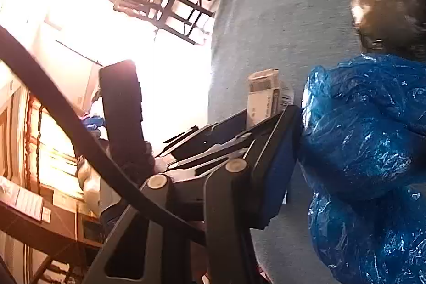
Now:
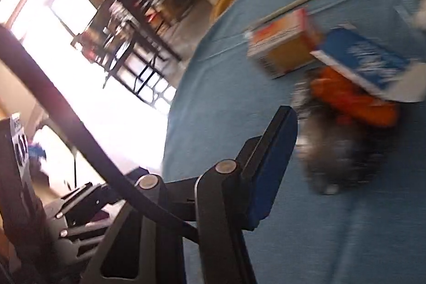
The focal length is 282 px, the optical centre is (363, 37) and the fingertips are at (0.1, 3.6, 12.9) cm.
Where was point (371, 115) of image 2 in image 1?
out of view
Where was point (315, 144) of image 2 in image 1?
[370, 5]
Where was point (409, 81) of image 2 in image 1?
out of view
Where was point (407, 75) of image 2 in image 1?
out of view
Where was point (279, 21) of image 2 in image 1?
out of view
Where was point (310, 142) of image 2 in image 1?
[364, 4]
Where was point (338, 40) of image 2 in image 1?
out of view
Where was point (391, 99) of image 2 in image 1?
out of view
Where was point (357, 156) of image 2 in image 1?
[421, 16]
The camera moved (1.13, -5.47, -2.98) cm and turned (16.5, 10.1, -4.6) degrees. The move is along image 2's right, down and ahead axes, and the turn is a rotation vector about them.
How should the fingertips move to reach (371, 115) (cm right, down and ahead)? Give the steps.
Match in image 1: out of view, so can't triangulate
Depth by eye ≈ 21.9 cm
Right of the camera = (x - centre x) × depth / focal length = (371 - 363) × 21.9 / 282 = 0.6 cm
Down from the camera = (y - centre y) × depth / focal length = (115 - 37) × 21.9 / 282 = 6.1 cm
Offset = (right, down, depth) - fingertips = (0.6, 6.1, 21.9) - (0.1, 3.6, 12.9) = (0.5, 2.5, 9.0) cm
Between the fingers? no
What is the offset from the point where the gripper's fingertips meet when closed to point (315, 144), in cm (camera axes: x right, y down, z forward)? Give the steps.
Match in image 1: (370, 5)
Lens distortion: too large to triangulate
Depth by eye ≈ 21.4 cm
Right of the camera ≈ -3.9 cm
Down from the camera ≈ 8.7 cm
Offset = (right, down, depth) - fingertips = (-3.9, 8.7, 21.4) - (0.1, 3.6, 12.9) = (-4.0, 5.1, 8.5) cm
Between the fingers? no
